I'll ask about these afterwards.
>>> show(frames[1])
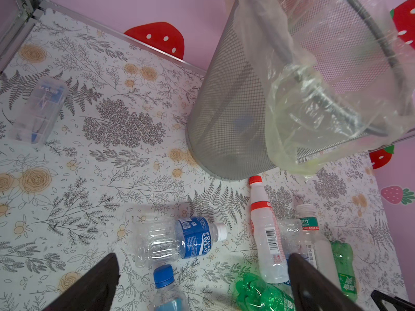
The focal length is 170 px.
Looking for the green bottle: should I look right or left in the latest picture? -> right
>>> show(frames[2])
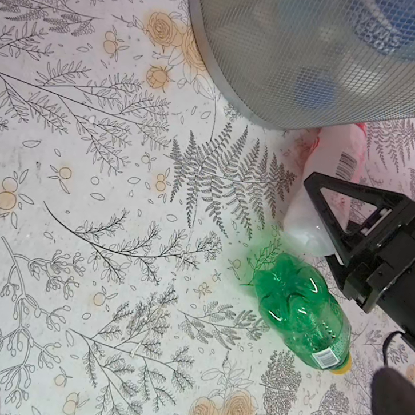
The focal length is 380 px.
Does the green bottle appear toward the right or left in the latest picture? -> right
